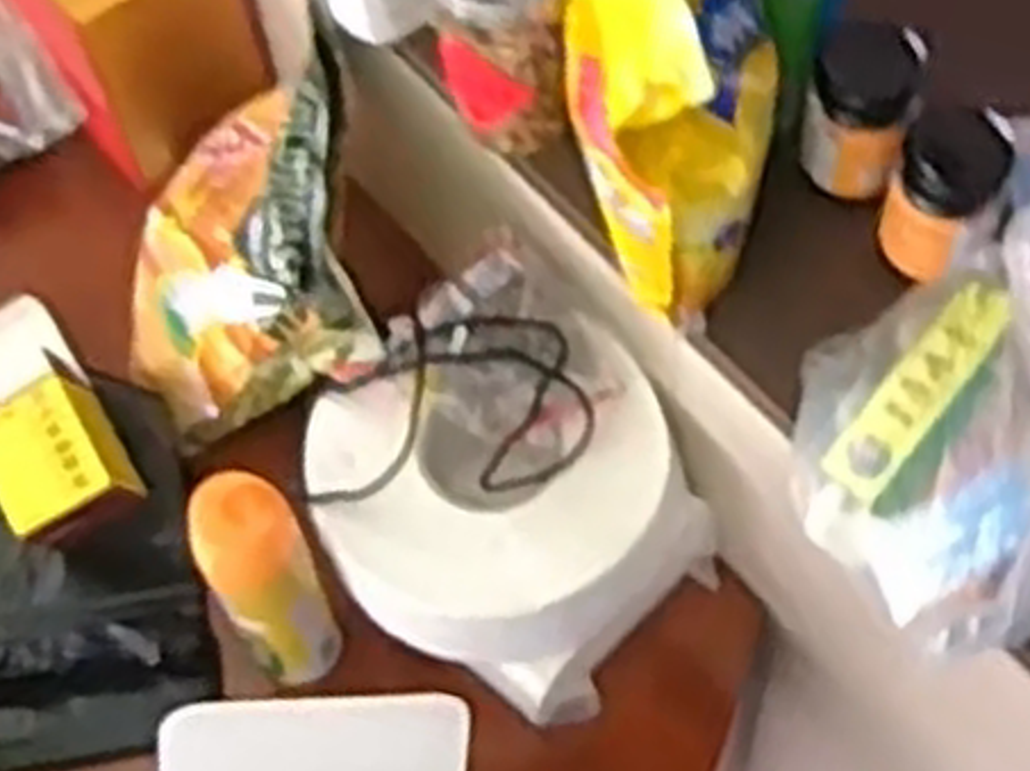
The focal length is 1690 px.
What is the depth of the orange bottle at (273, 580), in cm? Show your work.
Edge pixels: (213, 473), (319, 685)
Real span: about 15.5 cm
Apparent span = sqrt((319 - 213)^2 + (685 - 473)^2) = 237 px
Depth = focal length * real span / apparent span = 1690 * 15.5 / 237 = 110.5 cm
